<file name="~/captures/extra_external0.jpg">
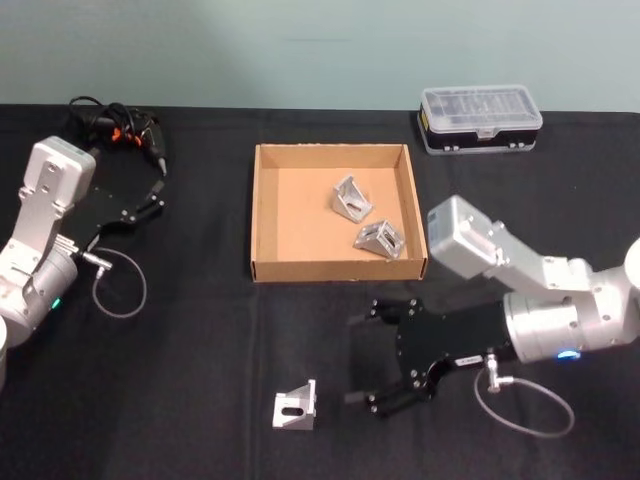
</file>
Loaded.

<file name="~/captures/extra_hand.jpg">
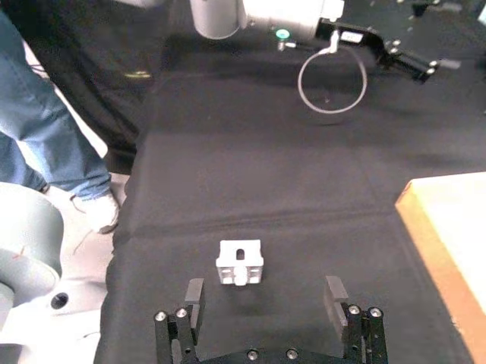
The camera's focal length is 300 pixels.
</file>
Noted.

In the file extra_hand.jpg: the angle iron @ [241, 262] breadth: 3.5 centimeters.
